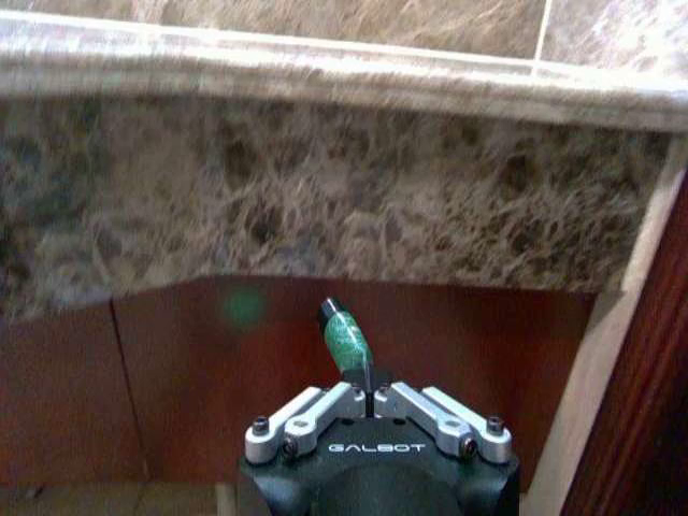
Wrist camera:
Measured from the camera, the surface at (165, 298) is 35cm away.
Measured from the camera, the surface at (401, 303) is 36cm away.
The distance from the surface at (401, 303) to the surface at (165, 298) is 24cm.
